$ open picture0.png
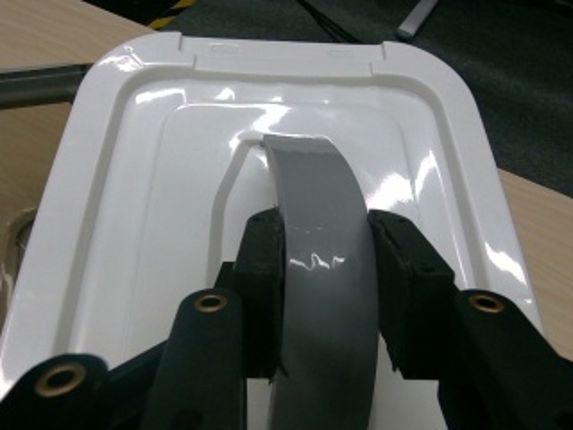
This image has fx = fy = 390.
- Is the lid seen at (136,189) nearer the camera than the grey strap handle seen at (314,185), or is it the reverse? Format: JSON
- {"value": "grey strap handle"}
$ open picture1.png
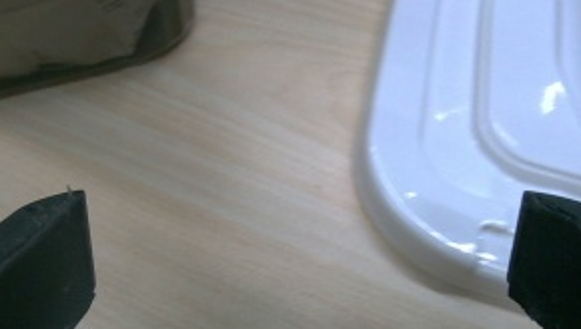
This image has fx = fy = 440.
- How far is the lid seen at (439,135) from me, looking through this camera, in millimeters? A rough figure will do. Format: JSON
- {"value_mm": 147}
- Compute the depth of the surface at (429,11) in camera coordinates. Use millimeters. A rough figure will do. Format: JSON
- {"value_mm": 172}
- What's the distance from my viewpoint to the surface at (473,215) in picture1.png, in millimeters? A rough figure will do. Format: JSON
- {"value_mm": 129}
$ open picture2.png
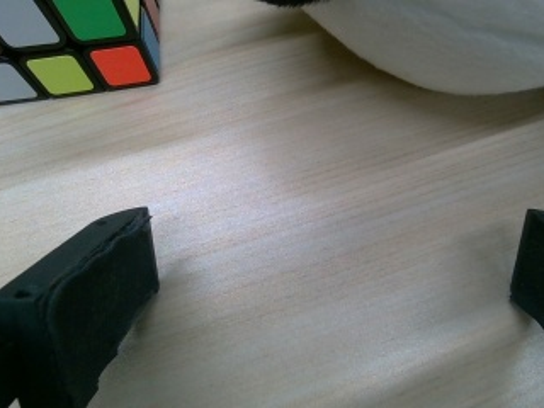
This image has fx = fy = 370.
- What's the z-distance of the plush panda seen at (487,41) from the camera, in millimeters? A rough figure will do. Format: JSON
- {"value_mm": 70}
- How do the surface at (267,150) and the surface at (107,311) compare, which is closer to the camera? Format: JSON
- {"value": "surface at (107,311)"}
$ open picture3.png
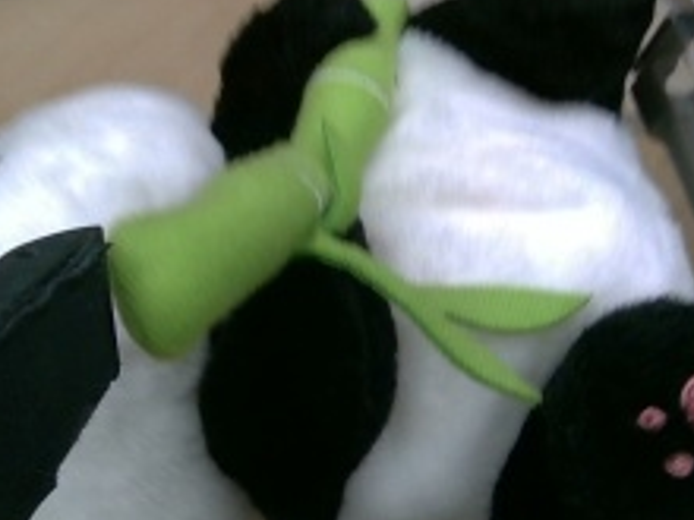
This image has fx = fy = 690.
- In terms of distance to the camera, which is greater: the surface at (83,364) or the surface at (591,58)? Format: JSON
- {"value": "surface at (591,58)"}
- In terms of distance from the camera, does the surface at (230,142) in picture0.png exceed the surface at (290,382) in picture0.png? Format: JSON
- {"value": true}
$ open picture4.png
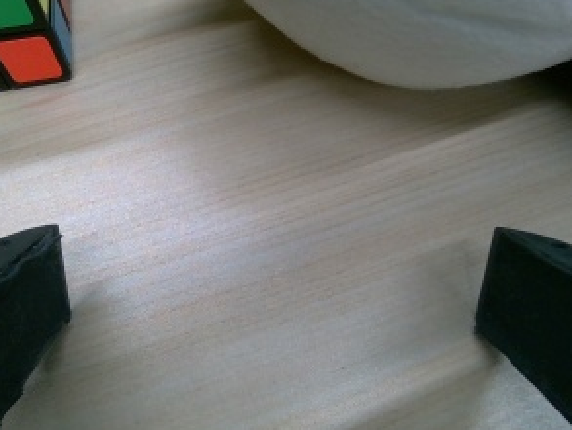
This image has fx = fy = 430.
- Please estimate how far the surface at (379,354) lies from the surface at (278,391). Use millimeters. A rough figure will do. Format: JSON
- {"value_mm": 24}
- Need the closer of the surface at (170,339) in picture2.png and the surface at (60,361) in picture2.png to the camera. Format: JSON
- {"value": "surface at (60,361) in picture2.png"}
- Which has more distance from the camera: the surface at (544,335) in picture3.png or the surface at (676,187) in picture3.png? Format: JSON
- {"value": "surface at (676,187) in picture3.png"}
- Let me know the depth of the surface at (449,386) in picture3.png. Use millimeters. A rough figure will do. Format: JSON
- {"value_mm": 138}
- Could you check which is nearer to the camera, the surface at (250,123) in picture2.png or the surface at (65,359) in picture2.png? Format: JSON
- {"value": "surface at (65,359) in picture2.png"}
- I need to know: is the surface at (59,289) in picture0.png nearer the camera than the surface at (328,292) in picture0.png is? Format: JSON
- {"value": false}
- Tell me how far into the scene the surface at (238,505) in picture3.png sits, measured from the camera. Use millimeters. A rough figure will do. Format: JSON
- {"value_mm": 161}
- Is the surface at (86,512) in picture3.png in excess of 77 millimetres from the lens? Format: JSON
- {"value": true}
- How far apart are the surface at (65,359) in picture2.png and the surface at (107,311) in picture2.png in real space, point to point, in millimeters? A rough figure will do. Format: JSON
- {"value_mm": 11}
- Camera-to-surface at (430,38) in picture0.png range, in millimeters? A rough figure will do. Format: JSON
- {"value_mm": 1598}
